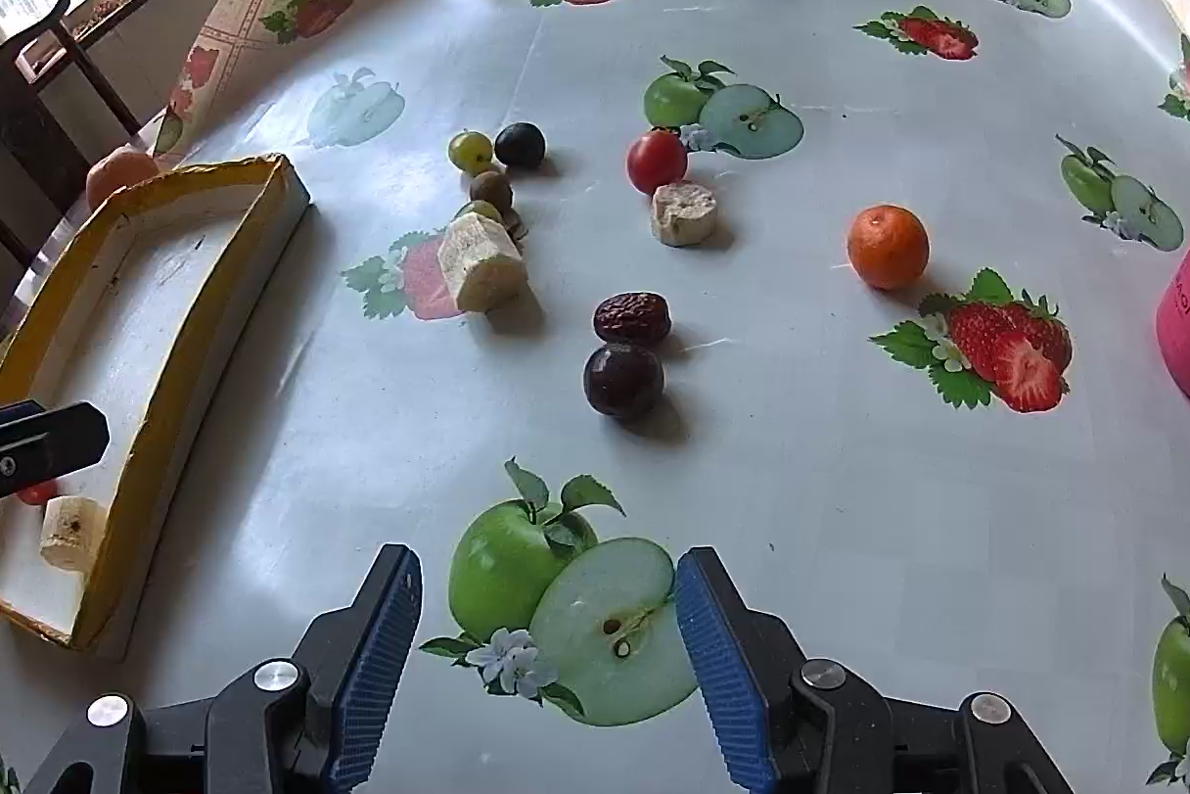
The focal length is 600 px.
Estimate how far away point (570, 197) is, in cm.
29.6
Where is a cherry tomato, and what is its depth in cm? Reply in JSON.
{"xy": [657, 162], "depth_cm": 26.7}
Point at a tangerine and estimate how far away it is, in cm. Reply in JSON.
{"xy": [889, 247], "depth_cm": 20.3}
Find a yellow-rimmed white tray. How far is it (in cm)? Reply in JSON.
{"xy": [187, 279], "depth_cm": 33.7}
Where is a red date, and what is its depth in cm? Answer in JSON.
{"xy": [632, 318], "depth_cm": 22.6}
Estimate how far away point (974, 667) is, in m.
0.137
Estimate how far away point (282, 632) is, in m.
0.201
